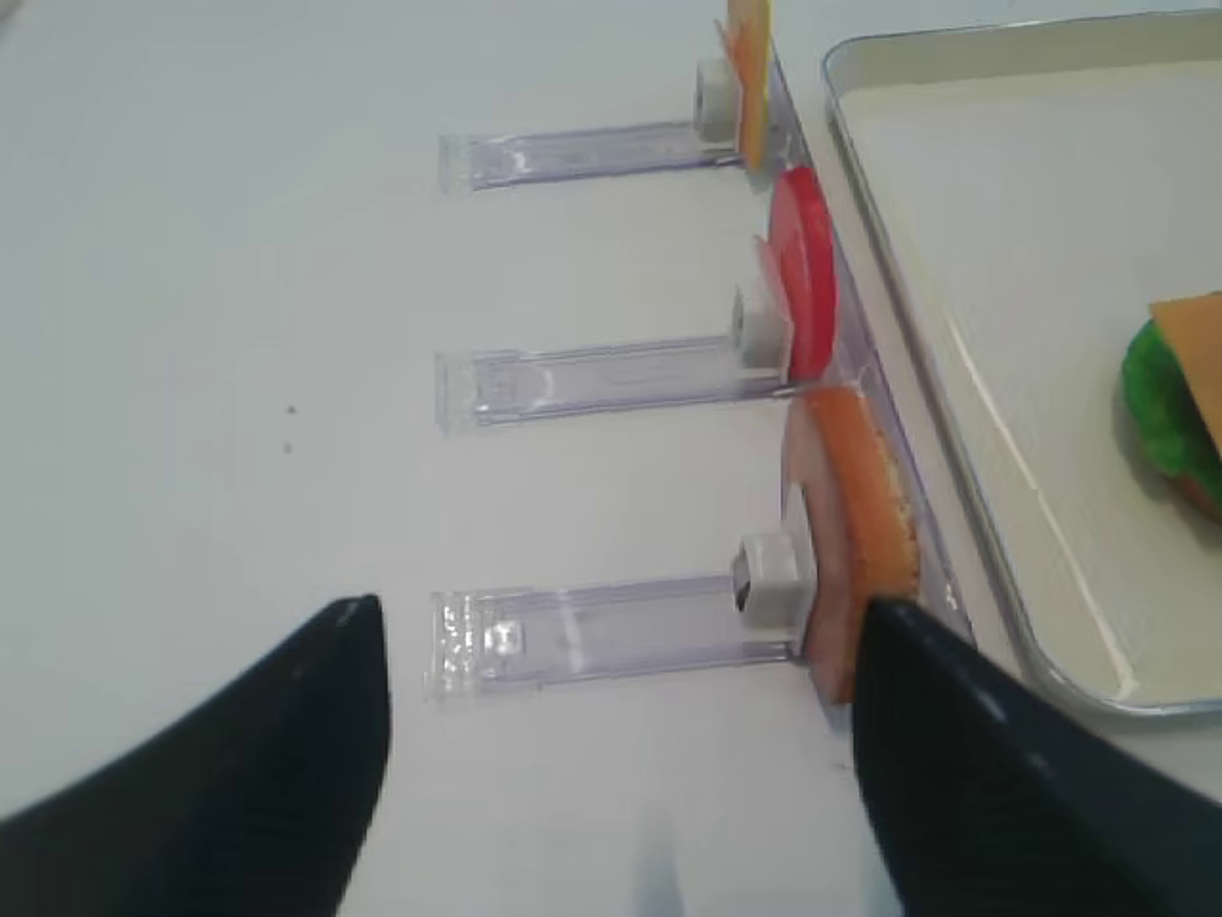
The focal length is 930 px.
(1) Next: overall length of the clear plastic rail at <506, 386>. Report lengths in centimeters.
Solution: 14.6
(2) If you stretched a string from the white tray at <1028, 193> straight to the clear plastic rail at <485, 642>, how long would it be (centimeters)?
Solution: 33.3
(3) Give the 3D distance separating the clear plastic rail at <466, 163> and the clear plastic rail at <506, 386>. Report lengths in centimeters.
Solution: 15.1
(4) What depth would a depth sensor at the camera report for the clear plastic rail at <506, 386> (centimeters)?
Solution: 39.8
